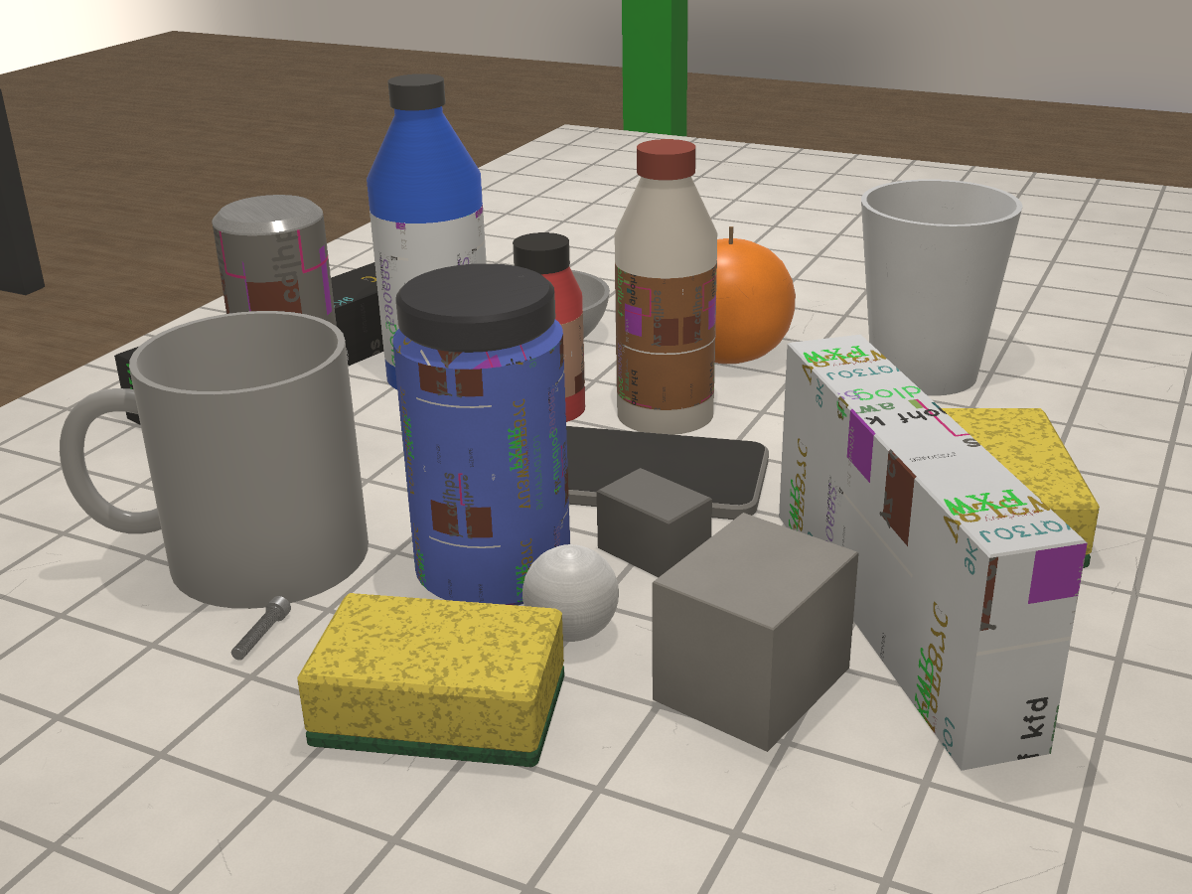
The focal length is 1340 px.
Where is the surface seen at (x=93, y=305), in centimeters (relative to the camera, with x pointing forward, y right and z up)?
(320.9, -120.1, 33.9)

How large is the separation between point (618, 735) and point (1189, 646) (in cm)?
23.8

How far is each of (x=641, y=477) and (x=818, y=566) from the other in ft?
0.438

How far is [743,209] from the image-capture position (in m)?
1.075

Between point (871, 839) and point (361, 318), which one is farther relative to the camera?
point (361, 318)

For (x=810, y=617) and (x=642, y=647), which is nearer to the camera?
(x=810, y=617)

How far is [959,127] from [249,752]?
4407 mm

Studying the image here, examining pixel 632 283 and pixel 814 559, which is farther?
pixel 632 283

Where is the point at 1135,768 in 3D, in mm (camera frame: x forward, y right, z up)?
(482, 194, -115)

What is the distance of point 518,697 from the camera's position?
0.475 meters

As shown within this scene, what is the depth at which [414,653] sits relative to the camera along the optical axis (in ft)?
1.633

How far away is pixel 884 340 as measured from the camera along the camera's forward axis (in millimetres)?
757

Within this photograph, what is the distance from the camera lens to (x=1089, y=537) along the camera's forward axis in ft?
1.936

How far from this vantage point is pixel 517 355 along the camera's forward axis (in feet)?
1.726

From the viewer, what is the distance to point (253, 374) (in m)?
0.628

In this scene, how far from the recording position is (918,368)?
2.467ft

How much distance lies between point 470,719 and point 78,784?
0.473ft
